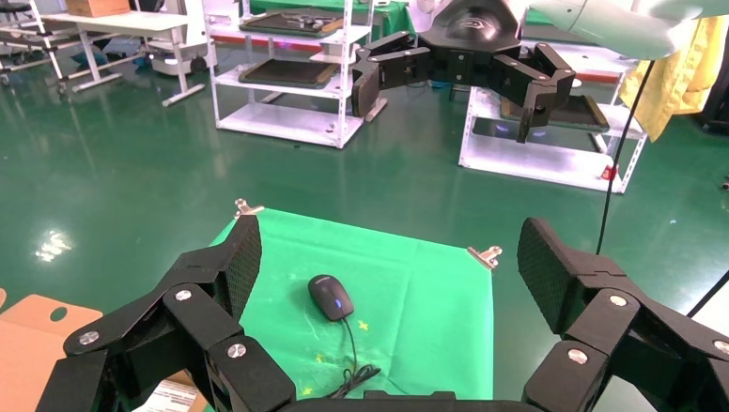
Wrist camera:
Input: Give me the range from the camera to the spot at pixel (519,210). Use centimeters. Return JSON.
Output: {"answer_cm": 204.9}
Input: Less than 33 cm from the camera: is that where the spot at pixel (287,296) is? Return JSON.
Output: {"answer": false}
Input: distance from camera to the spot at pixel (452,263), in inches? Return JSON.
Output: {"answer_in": 33.5}
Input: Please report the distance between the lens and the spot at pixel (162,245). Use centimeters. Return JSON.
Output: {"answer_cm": 172.4}
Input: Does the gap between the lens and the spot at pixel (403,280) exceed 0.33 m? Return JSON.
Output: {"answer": true}
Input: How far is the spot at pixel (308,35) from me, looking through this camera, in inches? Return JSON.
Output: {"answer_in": 87.7}
